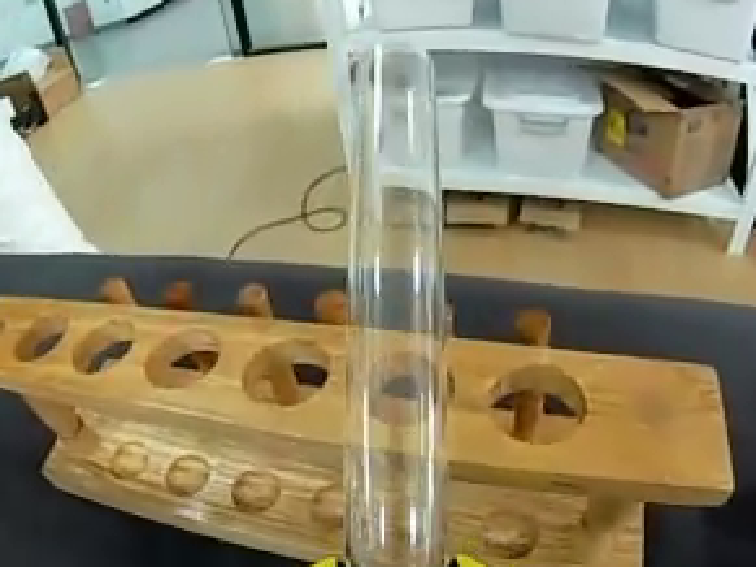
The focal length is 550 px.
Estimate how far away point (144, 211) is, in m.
1.854
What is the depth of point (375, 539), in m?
0.098
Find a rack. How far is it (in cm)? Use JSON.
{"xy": [635, 42], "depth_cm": 105.2}
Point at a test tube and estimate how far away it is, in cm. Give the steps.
Position in the image: (398, 297)
Edges: (346, 473), (445, 473)
Apparent size = 445 - 346 = 99 px
Physical size ≈ 1.9 cm
Distance = focal length × physical size / apparent size = 550 × 1.9 / 99 = 10.6 cm
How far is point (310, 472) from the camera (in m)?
0.189
